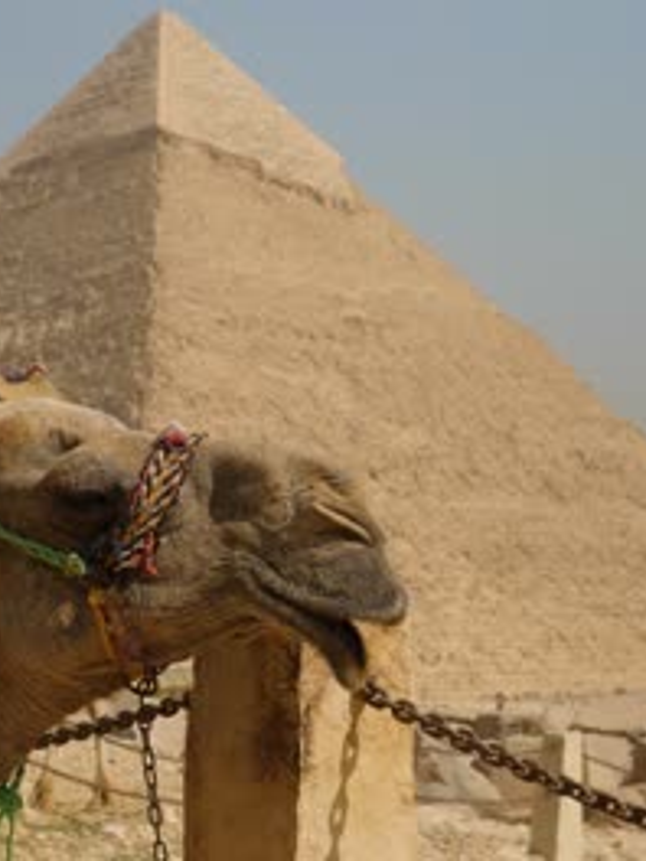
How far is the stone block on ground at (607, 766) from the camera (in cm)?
1228.9
